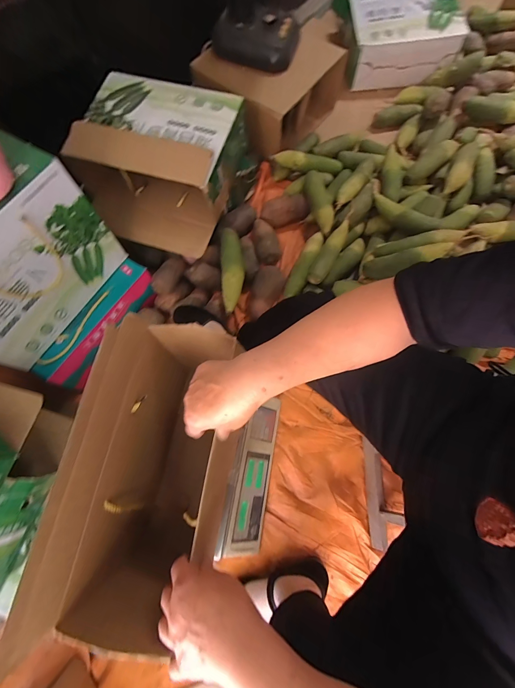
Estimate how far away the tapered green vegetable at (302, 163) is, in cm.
91.9
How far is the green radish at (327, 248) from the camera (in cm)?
78.4
